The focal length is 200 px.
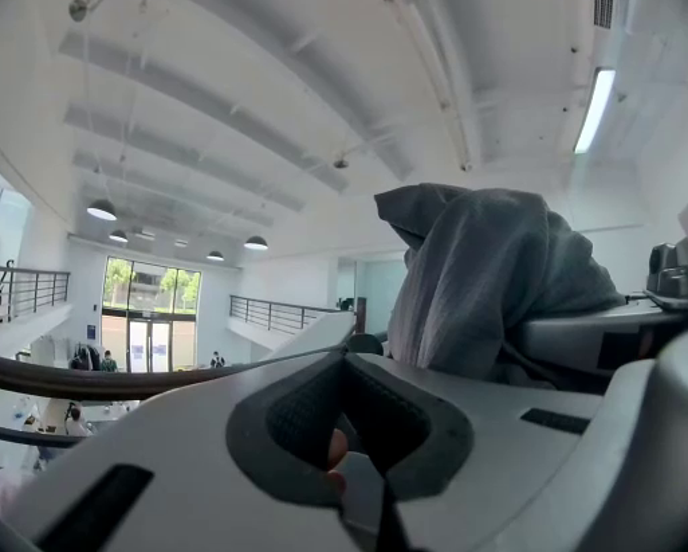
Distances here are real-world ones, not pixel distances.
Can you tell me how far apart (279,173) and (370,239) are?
2.317 m

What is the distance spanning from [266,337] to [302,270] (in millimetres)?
2164

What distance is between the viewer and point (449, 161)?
298.9 centimetres

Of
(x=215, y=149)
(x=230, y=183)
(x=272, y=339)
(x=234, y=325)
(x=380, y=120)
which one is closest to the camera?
(x=380, y=120)

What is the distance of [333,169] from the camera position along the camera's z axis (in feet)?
11.939

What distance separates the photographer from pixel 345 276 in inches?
224.80

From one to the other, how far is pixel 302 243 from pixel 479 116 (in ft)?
14.245

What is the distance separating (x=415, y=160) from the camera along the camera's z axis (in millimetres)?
3115

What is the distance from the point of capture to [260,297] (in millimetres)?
5841

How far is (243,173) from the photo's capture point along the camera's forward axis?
12.071 feet

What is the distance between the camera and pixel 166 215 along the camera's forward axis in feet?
14.165

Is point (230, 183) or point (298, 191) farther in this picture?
point (298, 191)

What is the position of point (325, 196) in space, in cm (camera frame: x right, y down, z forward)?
(-45.8, -193.0, 467.3)

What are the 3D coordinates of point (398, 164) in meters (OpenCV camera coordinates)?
(1.011, -2.001, 3.264)

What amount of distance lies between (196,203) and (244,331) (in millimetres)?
3922

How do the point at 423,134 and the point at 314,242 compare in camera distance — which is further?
the point at 314,242

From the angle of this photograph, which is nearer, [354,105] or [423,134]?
[354,105]

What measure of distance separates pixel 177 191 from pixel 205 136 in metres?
1.919

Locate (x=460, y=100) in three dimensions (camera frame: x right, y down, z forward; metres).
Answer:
(1.271, -1.836, 1.510)

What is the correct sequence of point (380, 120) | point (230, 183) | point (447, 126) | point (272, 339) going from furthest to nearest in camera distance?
point (272, 339) > point (230, 183) > point (380, 120) > point (447, 126)

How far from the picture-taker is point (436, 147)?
2.682 m

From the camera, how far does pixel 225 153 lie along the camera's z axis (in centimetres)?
297.8

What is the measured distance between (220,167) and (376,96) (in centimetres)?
321.4
